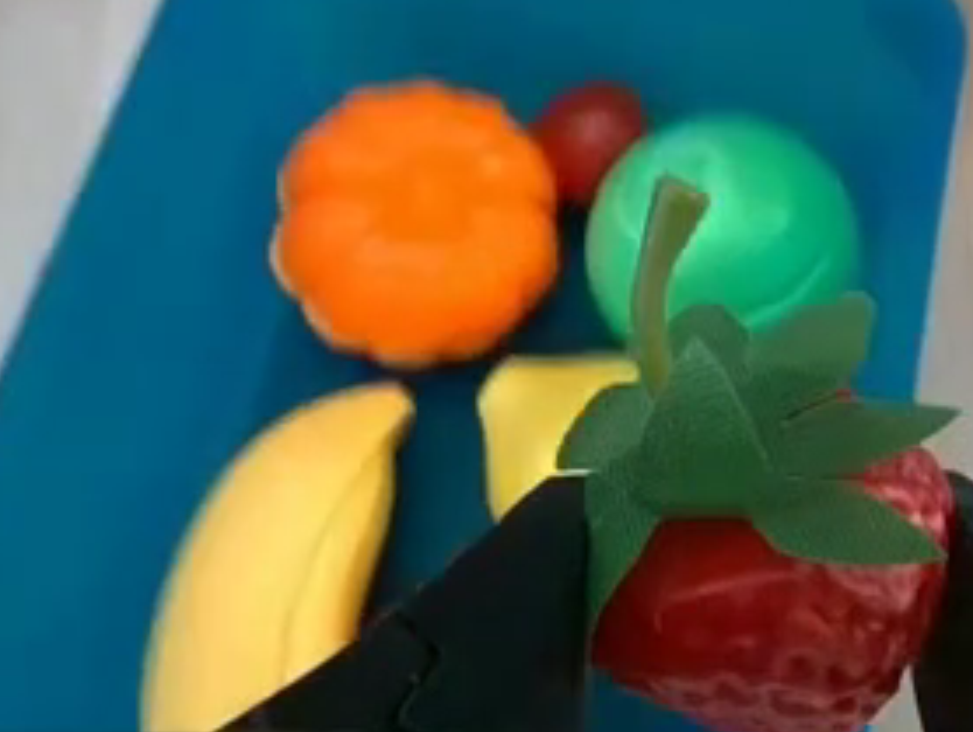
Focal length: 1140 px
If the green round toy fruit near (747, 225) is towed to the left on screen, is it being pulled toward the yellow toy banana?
Yes
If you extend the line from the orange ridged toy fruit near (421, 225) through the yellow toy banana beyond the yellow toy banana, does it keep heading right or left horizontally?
Left
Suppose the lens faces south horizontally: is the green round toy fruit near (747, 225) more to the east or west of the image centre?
West
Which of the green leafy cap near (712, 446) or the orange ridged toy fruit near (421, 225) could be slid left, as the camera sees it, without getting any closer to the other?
The orange ridged toy fruit
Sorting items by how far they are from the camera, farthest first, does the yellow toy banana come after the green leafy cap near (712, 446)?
No
